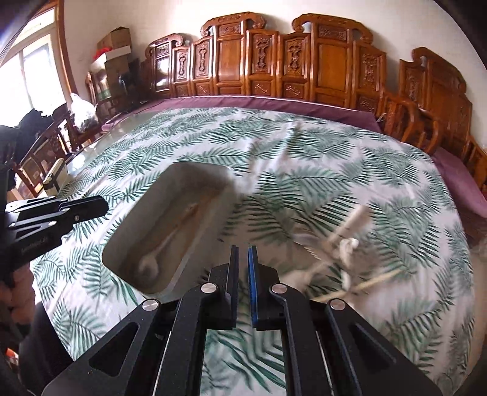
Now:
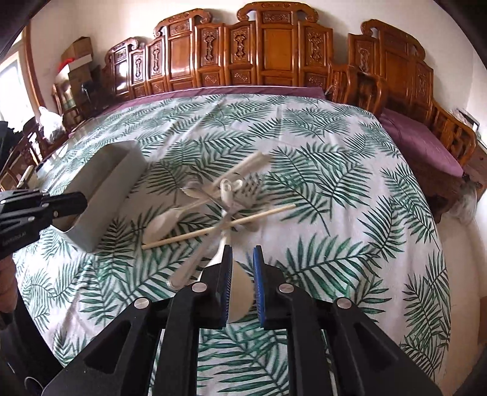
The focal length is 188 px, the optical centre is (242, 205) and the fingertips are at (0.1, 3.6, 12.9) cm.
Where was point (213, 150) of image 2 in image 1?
[315, 193]
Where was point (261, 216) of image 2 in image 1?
[378, 281]
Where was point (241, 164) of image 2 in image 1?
[350, 218]
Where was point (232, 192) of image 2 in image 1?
[350, 253]
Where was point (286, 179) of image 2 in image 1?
[385, 238]
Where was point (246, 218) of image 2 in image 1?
[367, 283]
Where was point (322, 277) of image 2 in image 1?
[410, 330]
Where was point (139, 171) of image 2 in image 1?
[232, 207]
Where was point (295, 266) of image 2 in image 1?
[395, 323]
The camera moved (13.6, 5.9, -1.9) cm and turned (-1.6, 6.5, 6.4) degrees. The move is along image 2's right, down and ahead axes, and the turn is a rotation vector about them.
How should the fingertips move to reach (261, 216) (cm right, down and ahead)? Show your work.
Match in image 1: (378, 281)
Lens distortion: too large to triangulate
Estimated depth ≈ 21.6 cm
Right of the camera = (x − centre x) × depth ÷ focal length = (261 − 242) × 21.6 ÷ 188 = 2.2 cm
Down from the camera = (y − centre y) × depth ÷ focal length = (216 − 205) × 21.6 ÷ 188 = 1.3 cm
Offset = (right, down, depth) − fingertips = (2.2, 1.3, 21.6) − (0.1, 3.6, 12.9) = (2.1, -2.3, 8.7) cm
Would the fingertips close on that exact spot? no
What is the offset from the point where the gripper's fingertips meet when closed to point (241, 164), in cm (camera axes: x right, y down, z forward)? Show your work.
Match in image 1: (350, 218)
Lens distortion: too large to triangulate
Estimated depth ≈ 28.5 cm
Right of the camera = (x − centre x) × depth ÷ focal length = (241 − 242) × 28.5 ÷ 188 = -0.2 cm
Down from the camera = (y − centre y) × depth ÷ focal length = (164 − 205) × 28.5 ÷ 188 = -6.2 cm
Offset = (right, down, depth) − fingertips = (-0.2, -6.2, 28.5) − (0.1, 3.6, 12.9) = (-0.3, -9.8, 15.6) cm
Would the fingertips close on that exact spot? no
